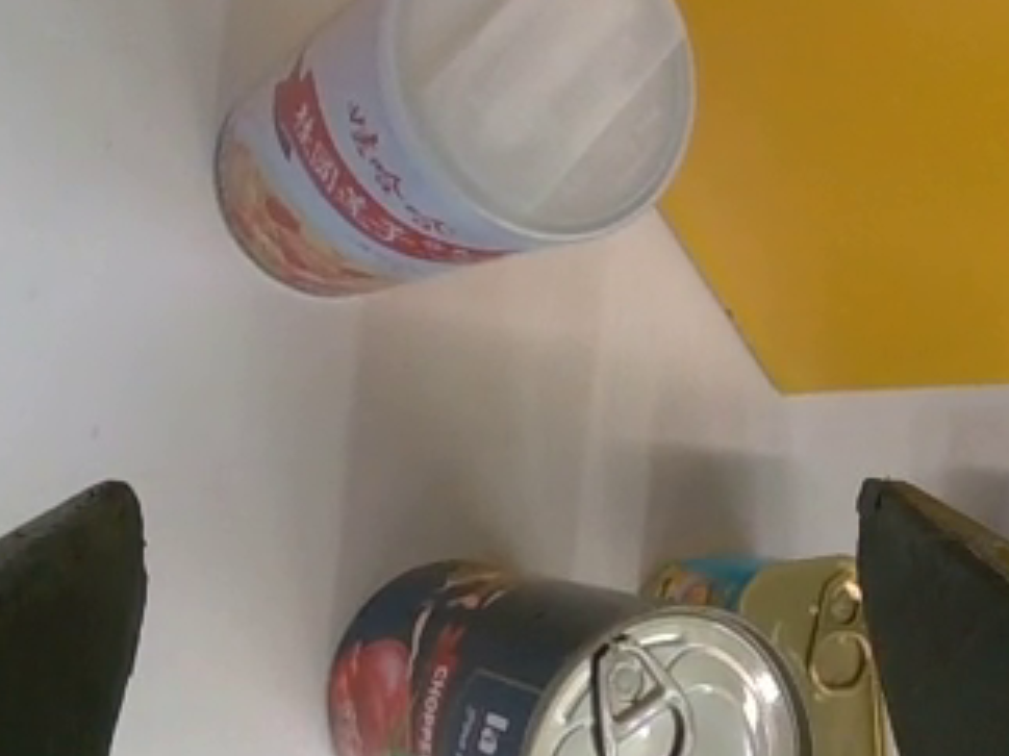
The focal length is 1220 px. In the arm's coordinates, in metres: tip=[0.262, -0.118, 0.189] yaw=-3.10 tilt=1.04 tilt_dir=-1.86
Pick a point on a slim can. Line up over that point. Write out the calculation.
Slim can: pixel (495, 101)
Spot straight below the gripper: (160, 487)
Offset right in the picture ≈ 0.031 m
Offset up in the picture ≈ 0.071 m
Picture right, in the arm's axes = (cos(yaw), sin(yaw)) = (cos(-3.10), sin(-3.10)) = (-0.999, -0.042)
Picture up, in the arm's axes = (-sin(yaw), cos(yaw)) = (0.042, -0.999)
Move = offset right · picture right + offset up · picture up = 0.031 · (-0.999, -0.042) + 0.071 · (0.042, -0.999) = (-0.028, -0.072) m
Target = tip + move = (0.262, -0.118) + (-0.028, -0.072) = (0.234, -0.190) m
Length of the move = √((-0.028)² + (-0.072)²) = 0.077 m
Lined up already (within 0.02 m)? 0.077 ≥ 0.02, so no
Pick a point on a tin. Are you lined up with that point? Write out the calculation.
Tin: pixel (601, 748)
Spot straight below the gripper: (160, 487)
Offset right in the picture ≈ 0.065 m
Offset up in the picture ≈ -0.052 m
Picture right, in the arm's axes = (cos(yaw), sin(yaw)) = (cos(-3.10), sin(-3.10)) = (-0.999, -0.042)
Picture up, in the arm's axes = (-sin(yaw), cos(yaw)) = (0.042, -0.999)
Move = offset right · picture right + offset up · picture up = 0.065 · (-0.999, -0.042) + (-0.052) · (0.042, -0.999) = (-0.067, 0.049) m
Target = tip + move = (0.262, -0.118) + (-0.067, 0.049) = (0.195, -0.069) m
Length of the move = √((-0.067)² + 0.049²) = 0.083 m
Lined up (within 0.02 m)? 0.083 ≥ 0.02, so no
